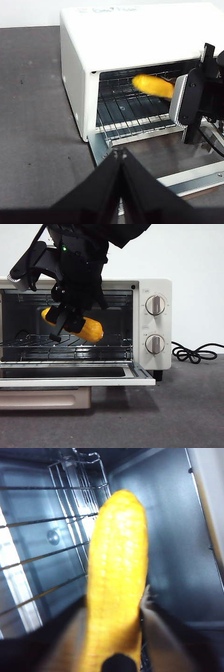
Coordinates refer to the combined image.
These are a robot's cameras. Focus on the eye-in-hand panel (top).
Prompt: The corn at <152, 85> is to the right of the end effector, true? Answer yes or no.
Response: Yes

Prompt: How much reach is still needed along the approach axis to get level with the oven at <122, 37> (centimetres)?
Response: 38.3 centimetres

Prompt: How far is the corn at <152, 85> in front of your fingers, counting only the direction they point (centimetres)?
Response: 32.4 centimetres

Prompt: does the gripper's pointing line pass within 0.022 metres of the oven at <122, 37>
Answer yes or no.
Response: Yes

